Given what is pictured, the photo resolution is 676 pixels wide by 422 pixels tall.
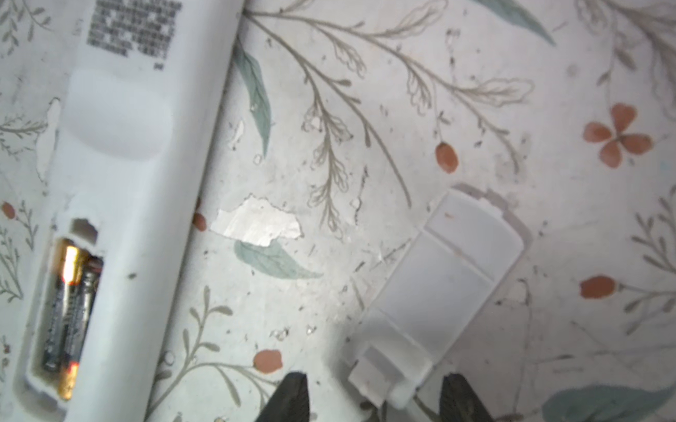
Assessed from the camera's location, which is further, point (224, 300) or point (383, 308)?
point (224, 300)

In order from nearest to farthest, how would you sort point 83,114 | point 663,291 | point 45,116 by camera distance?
1. point 663,291
2. point 83,114
3. point 45,116

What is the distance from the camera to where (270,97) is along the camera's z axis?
11.4 centimetres

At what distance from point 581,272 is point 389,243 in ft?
0.168

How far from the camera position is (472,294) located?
9.4 cm

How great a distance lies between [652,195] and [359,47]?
0.086m

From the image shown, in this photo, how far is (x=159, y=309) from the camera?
0.407 ft

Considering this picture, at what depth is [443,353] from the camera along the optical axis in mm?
98

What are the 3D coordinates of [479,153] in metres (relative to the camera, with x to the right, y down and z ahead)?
(0.039, -0.015, 0.091)

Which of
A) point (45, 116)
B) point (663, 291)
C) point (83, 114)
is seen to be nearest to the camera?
point (663, 291)

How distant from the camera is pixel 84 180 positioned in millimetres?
117

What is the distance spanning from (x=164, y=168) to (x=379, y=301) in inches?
2.91

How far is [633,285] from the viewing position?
8.0cm

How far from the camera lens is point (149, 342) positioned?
0.126 metres

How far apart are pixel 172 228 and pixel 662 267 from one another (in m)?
0.137

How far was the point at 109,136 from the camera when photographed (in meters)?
0.112

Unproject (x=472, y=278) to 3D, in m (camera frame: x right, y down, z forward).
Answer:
(0.038, 0.018, 0.094)

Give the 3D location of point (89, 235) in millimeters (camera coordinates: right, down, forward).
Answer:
(-77, 7, 119)

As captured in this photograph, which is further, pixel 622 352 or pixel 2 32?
pixel 2 32

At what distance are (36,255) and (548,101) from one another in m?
0.165

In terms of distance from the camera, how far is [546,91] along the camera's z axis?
8.4cm

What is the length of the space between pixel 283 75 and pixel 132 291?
7.9 centimetres

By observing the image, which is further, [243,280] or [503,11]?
[243,280]
